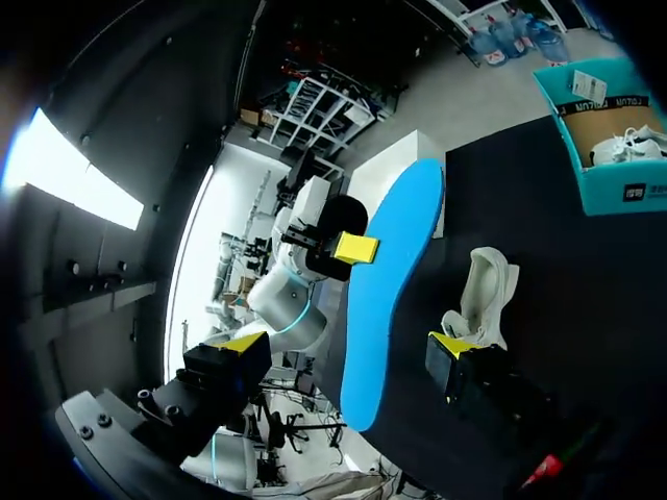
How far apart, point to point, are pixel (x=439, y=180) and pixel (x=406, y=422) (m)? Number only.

0.587

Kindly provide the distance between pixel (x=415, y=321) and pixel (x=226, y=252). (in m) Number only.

1.377

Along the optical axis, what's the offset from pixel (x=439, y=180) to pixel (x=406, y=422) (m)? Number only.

0.296

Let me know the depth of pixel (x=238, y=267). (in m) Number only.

4.061

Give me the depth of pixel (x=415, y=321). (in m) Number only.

0.563

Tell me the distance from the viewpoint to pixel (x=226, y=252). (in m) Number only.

1.410

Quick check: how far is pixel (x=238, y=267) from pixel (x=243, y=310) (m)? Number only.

0.900

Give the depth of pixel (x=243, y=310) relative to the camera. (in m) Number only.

4.000

